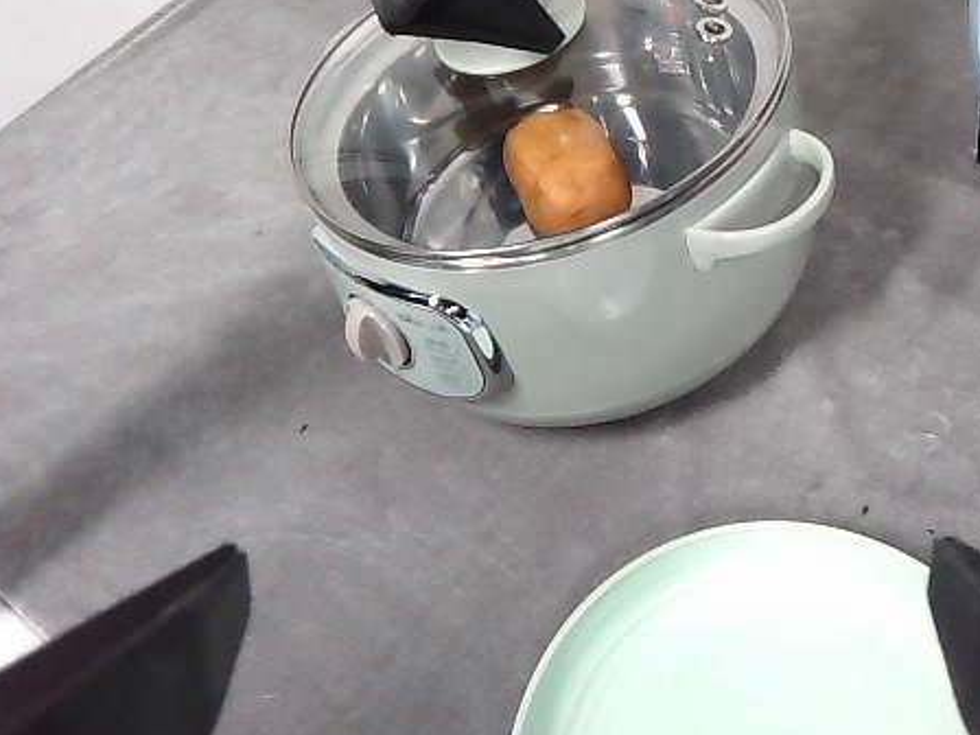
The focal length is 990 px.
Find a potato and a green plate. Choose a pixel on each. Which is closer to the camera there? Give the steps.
Potato: pixel (567, 176), depth ≈ 47.9 cm
Green plate: pixel (738, 705), depth ≈ 38.9 cm
Compare the depths: 38.9 < 47.9
Closer: green plate
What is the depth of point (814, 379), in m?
0.49
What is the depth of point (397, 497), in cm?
49.9
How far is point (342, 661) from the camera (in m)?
0.45
